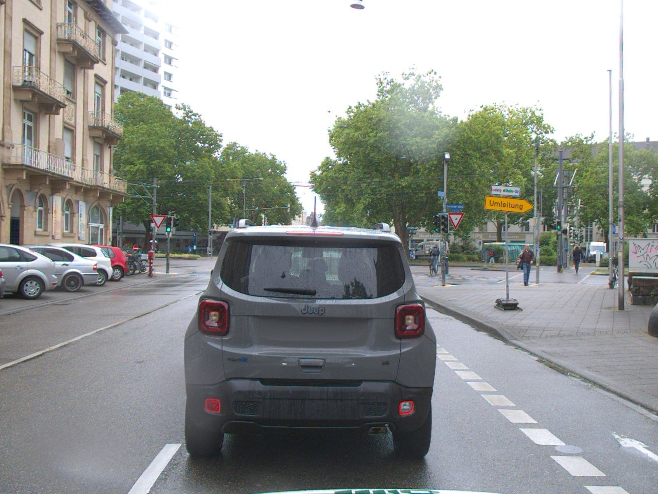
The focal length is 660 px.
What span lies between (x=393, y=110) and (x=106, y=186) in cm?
3720

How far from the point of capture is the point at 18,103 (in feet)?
104

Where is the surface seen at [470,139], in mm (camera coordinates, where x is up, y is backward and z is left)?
(10978, -70764, -15218)

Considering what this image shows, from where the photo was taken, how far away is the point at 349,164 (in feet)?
251

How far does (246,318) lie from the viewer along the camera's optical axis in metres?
4.33

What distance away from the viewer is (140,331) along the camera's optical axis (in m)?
12.6

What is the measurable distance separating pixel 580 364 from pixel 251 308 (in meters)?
6.35

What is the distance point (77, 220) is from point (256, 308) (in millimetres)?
38026

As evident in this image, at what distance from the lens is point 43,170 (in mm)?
32262

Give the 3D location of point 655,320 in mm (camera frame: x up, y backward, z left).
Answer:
(-1212, -11318, -5657)

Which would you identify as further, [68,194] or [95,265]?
[68,194]

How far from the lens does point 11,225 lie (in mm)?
31044

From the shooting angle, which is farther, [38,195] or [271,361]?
[38,195]

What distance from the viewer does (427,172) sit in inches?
2909

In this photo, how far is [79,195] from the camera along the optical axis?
130 ft

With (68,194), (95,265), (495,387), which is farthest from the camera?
(68,194)

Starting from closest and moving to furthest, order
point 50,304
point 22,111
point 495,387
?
point 495,387
point 50,304
point 22,111

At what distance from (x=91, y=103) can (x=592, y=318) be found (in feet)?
118

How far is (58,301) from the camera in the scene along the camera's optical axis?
64.9 ft

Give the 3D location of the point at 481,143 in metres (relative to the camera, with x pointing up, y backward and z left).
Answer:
(10.68, -71.48, -16.53)

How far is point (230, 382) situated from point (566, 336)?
8.73 meters

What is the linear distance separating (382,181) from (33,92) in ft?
151

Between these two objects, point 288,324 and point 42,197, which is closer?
point 288,324
